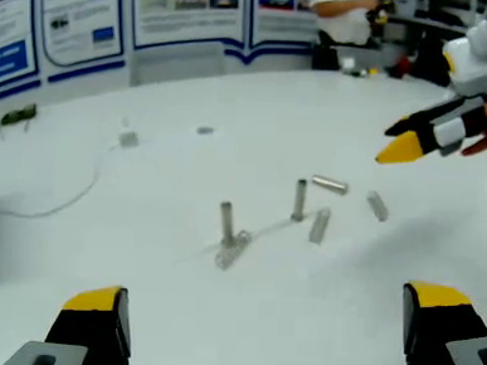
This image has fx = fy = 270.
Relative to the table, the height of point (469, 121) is one hundred seventy-two millimetres.
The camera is two hundred thirty-one millimetres above the table.
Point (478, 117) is one hundred seventy-eight millimetres above the table.
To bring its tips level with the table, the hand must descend one hundred twenty-three millimetres.
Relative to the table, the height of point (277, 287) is zero millimetres.
